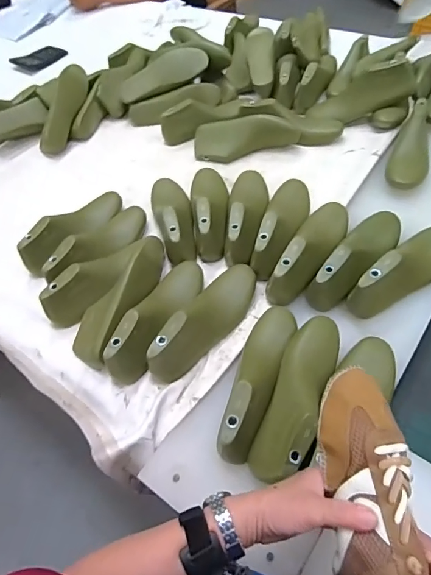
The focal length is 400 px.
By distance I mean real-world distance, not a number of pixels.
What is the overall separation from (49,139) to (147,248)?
56.7 centimetres

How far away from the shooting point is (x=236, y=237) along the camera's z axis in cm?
72.5

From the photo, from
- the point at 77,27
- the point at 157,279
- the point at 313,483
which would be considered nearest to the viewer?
the point at 313,483

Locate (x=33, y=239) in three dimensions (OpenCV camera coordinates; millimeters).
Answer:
(-358, -95, 794)

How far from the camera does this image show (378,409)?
364mm

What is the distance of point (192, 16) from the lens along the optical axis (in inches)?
58.63

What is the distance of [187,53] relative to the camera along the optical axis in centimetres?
106.0

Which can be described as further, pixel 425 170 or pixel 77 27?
pixel 77 27

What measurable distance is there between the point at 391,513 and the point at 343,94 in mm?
946

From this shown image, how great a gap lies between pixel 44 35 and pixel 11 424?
59.08 inches

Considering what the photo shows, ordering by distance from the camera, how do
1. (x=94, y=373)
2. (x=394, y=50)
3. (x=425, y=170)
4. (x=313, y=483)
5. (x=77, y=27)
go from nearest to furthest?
(x=313, y=483)
(x=94, y=373)
(x=425, y=170)
(x=394, y=50)
(x=77, y=27)

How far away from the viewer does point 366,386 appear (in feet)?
1.235

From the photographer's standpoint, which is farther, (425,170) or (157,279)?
(425,170)

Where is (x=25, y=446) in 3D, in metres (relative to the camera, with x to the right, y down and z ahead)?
(-0.682, 0.570, 1.443)

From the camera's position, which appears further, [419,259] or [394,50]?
[394,50]

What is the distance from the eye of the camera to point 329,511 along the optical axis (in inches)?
13.35

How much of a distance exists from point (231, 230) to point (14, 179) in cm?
63.6

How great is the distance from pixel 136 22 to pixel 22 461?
5.410 feet

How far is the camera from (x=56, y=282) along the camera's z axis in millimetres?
706

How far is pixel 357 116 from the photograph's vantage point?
985 millimetres

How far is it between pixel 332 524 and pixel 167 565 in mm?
142

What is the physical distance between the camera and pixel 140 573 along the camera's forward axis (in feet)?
1.092

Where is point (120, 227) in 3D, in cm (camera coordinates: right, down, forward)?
(-19.6, -12.4, 83.4)
